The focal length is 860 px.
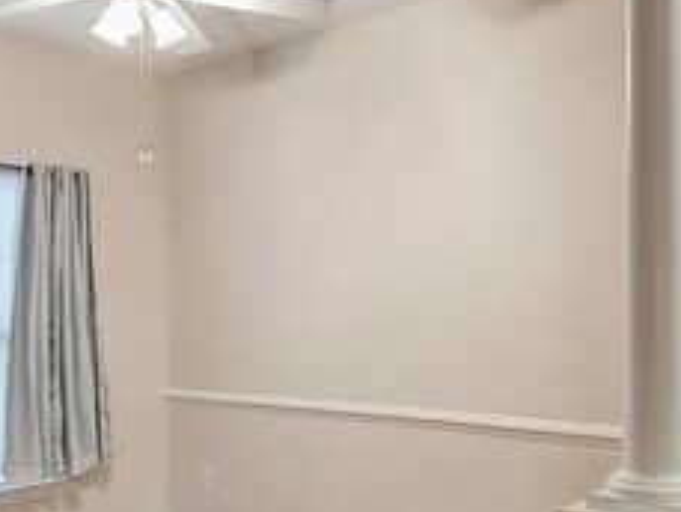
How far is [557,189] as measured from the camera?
10.8 ft

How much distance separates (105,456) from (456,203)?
236 cm

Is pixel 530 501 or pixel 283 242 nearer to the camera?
pixel 530 501

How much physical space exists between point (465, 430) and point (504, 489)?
30 cm

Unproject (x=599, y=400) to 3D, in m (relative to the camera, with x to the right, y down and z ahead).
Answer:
(0.99, 0.55, 3.11)

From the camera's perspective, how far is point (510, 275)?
11.3 feet

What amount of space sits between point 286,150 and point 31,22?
1285 millimetres

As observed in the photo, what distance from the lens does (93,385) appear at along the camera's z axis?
4.64 m

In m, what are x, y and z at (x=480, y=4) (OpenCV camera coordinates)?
(0.60, -1.04, 3.62)

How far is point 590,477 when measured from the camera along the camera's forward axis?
3.13m

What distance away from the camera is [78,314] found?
460 cm

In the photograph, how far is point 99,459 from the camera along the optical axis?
4.64 m

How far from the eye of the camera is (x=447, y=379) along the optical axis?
365 centimetres

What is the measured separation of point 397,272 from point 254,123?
49.6 inches

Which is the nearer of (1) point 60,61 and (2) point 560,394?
(2) point 560,394

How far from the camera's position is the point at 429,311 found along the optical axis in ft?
12.3

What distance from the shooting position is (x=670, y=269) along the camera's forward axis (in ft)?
5.14

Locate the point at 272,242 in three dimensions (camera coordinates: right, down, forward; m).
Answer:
(-0.32, -0.06, 4.50)

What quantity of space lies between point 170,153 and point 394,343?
1957 millimetres

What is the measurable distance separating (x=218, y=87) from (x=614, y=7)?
7.70 ft
